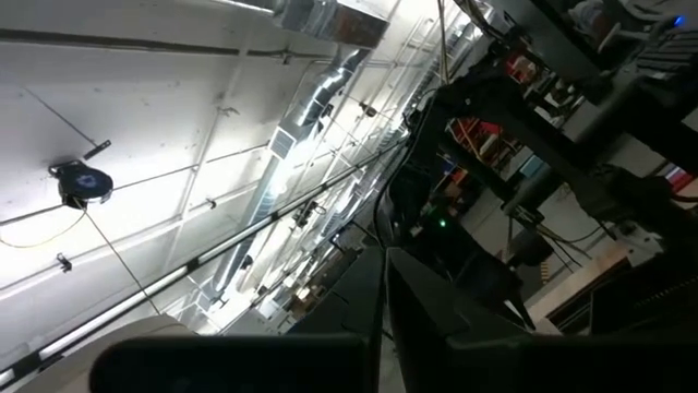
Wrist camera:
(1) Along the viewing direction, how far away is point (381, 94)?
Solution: I'd say 187.6 inches.
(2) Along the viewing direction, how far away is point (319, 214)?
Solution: I'd say 201.5 inches.
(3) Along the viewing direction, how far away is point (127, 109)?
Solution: I'd say 72.1 inches.
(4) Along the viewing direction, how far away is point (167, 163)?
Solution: I'd say 94.4 inches.
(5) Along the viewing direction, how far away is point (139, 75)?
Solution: I'd say 68.8 inches.
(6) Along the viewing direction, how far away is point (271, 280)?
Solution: I'd say 197.7 inches.
